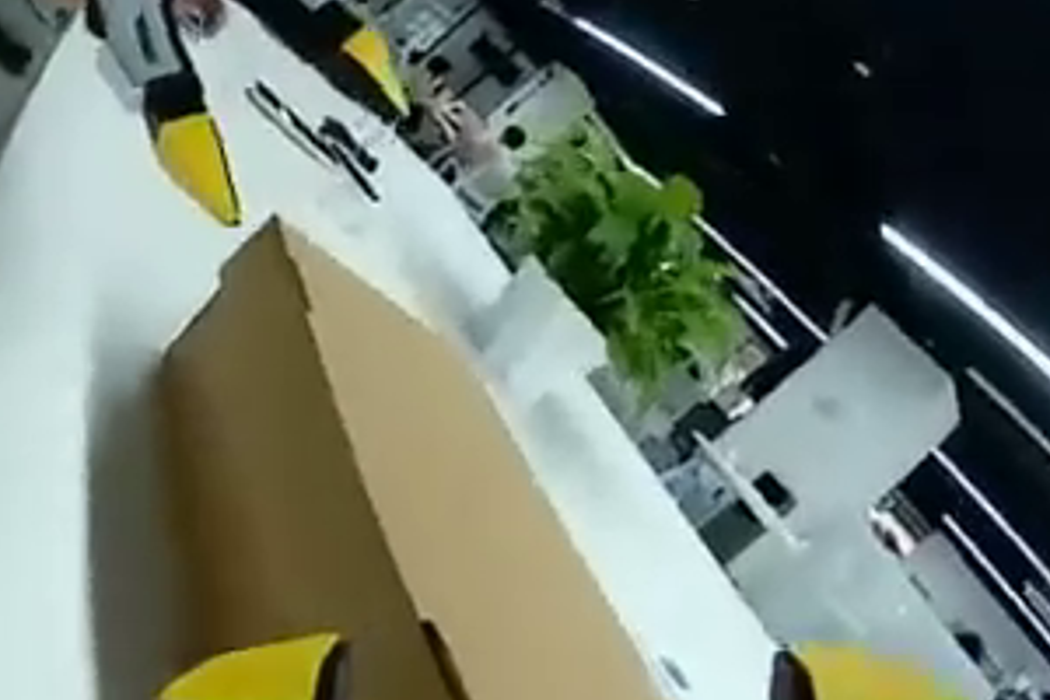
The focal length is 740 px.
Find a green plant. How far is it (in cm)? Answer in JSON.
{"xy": [614, 232], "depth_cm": 83.2}
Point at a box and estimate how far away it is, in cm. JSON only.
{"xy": [351, 484], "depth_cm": 21.1}
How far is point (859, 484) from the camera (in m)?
4.995
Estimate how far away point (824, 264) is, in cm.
528.4
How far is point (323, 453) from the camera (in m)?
0.225
